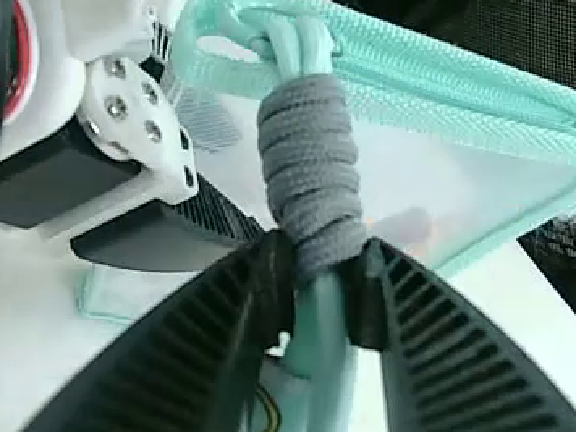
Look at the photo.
Q: Along the viewing direction, how far away is the spot at pixel (x=240, y=338) (centimeters)? Reply in plain English.
A: It's 10.8cm away.
Q: distance from camera to the spot at pixel (x=193, y=335) (centimeters)? Reply in plain English.
A: Around 10.8cm.
Q: Estimate how far from the lens the spot at pixel (x=557, y=303) is. Give it in centimeters. Reply in plain English.
A: 55.6cm.
Q: How far away from the viewer does the spot at pixel (x=398, y=324) sit (centimeters)? Reply in plain English.
A: That's 11.3cm.
Q: Give me the range from the camera to the spot at pixel (x=308, y=232). Give it in centimeters. Reply in plain English.
A: Roughly 13.8cm.
Q: Of the spot at pixel (x=25, y=363) and the spot at pixel (x=115, y=408), which one is farther from the camera? Reply in plain English.
A: The farther one is the spot at pixel (x=25, y=363).
Q: Tell me how far it is between the spot at pixel (x=115, y=408) and the spot at pixel (x=308, y=232). Give it in centimeters. Reply in plain English.
A: About 5.5cm.
